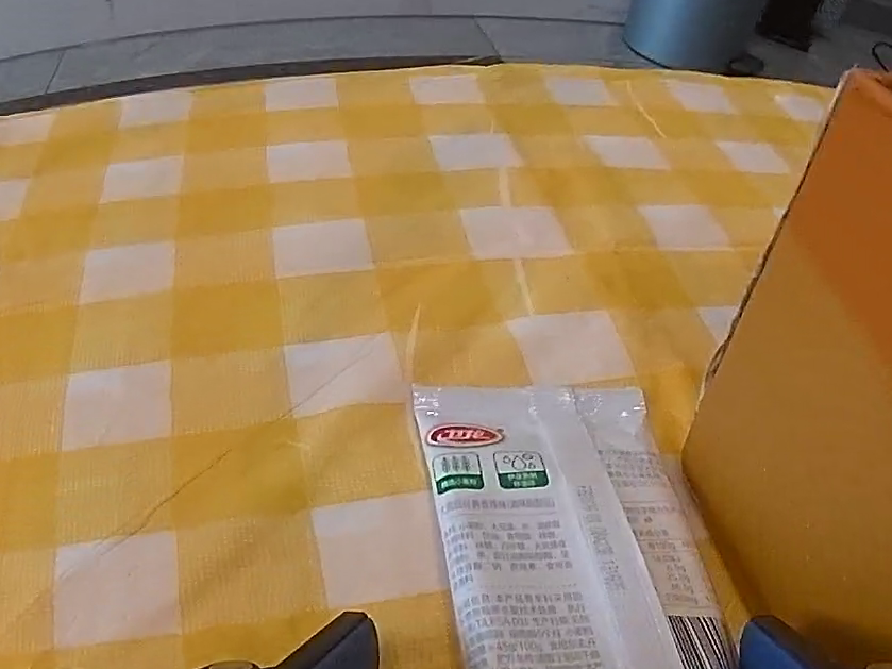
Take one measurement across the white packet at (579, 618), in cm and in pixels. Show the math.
Actual size ≈ 4.2 cm
Edge pixels: (461, 637), (660, 606)
Size in pixels = √((660 − 461)² + (637 − 606)²) = 201 px
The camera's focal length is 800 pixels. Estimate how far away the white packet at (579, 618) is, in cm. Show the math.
Depth = focal length × actual size ÷ size in pixels = 800 × 4.2 ÷ 201 = 16.7 cm
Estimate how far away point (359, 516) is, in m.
0.180
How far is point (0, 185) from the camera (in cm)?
23.3
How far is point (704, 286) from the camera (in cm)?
26.0
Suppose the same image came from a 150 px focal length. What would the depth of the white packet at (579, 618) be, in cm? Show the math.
Depth = focal length × actual size ÷ size in pixels = 150 × 4.2 ÷ 201 = 3.1 cm
